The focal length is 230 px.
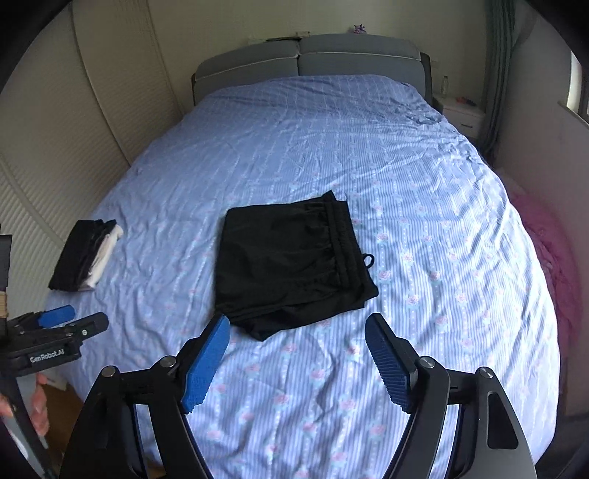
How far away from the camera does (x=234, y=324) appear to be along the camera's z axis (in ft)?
1.178

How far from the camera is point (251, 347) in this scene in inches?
13.58

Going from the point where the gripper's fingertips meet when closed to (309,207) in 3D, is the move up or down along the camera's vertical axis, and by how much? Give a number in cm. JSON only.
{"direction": "up", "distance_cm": 13.5}

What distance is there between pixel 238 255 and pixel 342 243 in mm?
198

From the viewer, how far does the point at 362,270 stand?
36.1cm

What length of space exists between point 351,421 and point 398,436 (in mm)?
83

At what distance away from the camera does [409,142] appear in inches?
25.27

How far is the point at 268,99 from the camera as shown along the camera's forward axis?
1.021 meters

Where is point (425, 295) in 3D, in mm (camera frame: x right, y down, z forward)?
(224, 73, 352)

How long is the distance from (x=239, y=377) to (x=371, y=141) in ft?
2.438

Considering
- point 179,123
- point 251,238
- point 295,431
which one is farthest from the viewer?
point 179,123

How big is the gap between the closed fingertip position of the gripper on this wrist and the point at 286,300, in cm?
22.8

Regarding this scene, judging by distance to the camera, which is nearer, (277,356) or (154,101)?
(277,356)

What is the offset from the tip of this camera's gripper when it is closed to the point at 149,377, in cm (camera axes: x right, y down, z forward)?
(-5.8, 1.0, -6.7)

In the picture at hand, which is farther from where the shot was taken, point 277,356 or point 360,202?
point 360,202

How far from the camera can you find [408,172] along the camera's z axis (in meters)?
0.540

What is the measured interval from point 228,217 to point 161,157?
75.4 cm

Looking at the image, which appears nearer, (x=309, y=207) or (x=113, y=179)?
(x=309, y=207)

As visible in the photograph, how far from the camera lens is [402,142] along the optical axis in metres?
0.645

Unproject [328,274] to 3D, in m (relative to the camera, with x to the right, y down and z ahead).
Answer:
(0.048, 0.033, 0.367)

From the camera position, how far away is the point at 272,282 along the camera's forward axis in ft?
1.256

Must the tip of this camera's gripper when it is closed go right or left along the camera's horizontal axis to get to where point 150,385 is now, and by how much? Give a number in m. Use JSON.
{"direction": "left", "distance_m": 0.055}

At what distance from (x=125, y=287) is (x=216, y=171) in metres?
0.444

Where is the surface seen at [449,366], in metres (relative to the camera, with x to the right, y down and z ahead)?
(0.243, 0.181, 0.273)

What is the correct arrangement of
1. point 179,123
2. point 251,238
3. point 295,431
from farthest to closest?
point 179,123 > point 251,238 > point 295,431

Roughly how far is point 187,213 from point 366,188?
0.469 meters

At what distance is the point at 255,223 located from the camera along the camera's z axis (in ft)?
1.543
